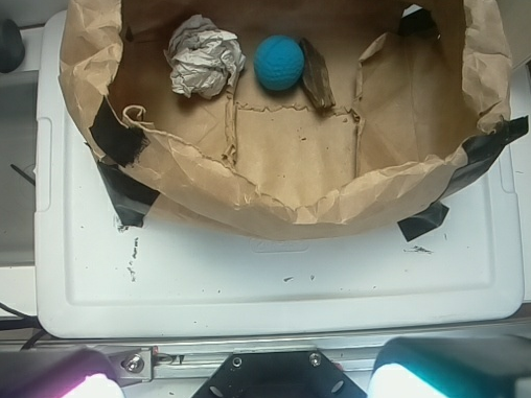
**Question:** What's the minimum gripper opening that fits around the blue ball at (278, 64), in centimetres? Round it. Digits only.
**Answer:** 4

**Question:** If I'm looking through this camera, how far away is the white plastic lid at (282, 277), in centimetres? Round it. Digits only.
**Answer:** 29

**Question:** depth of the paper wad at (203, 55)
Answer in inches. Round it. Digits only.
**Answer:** 10

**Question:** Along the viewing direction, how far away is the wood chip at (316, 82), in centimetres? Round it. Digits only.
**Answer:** 28

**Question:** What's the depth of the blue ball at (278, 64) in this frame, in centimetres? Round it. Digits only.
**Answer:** 26

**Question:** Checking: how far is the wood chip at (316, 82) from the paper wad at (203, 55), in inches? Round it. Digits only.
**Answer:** 4

